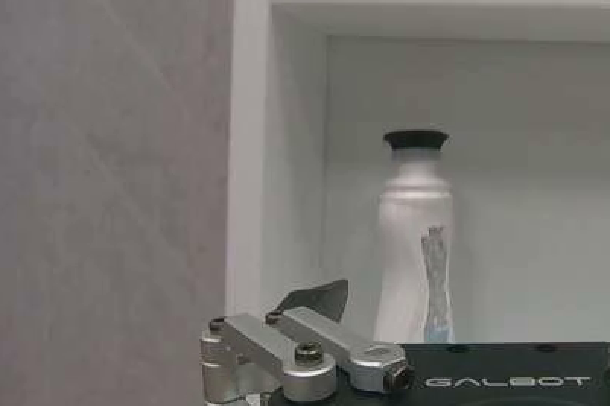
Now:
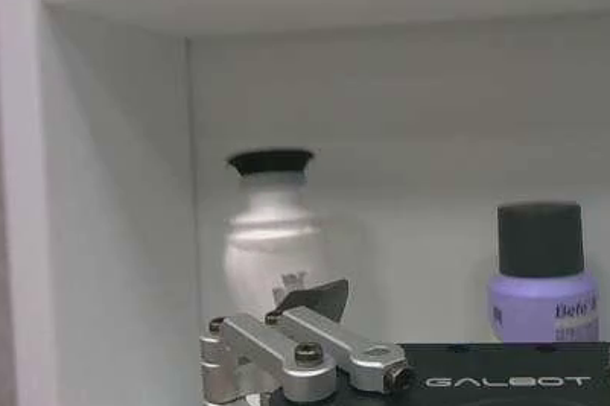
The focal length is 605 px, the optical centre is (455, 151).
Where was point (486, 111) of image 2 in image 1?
[571, 114]
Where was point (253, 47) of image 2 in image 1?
[384, 47]
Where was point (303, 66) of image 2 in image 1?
[425, 65]
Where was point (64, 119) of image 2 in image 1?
[271, 94]
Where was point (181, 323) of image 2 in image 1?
[312, 265]
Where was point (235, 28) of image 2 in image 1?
[380, 31]
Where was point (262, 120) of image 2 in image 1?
[386, 107]
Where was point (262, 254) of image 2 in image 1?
[413, 210]
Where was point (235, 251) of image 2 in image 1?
[391, 206]
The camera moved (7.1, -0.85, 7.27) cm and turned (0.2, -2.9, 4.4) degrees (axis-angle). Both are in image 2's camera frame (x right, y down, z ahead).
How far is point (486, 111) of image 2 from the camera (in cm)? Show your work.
In image 1: (571, 114)
Lens distortion: small
With the camera's turn undone = (571, 114) rotated by (-0.2, 2.9, -4.4) degrees = (600, 106)
Shift in x = 600 - 486 = 114 px
Pixels from centre = 600 - 455 = 145 px
Depth = (focal length * move right - pixels from centre * move ahead) / shift = (605 * 7.1 - 145 * 7.27) / 114 = (4295.5 - 1054.15) / 114 = 3241.35 / 114 = 28.4 cm
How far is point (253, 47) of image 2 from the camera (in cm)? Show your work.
In image 1: (384, 47)
Lens distortion: small
With the camera's turn undone = (384, 47) rotated by (-0.2, 2.9, -4.4) degrees = (407, 54)
Shift in x = 407 - 253 = 154 px
Pixels from centre = 407 - 455 = -48 px
Depth = (focal length * move right - pixels from centre * move ahead) / shift = (605 * 7.1 - (-48) * 7.27) / 154 = (4295.5 - (-348.96)) / 154 = 4644.46 / 154 = 30.2 cm
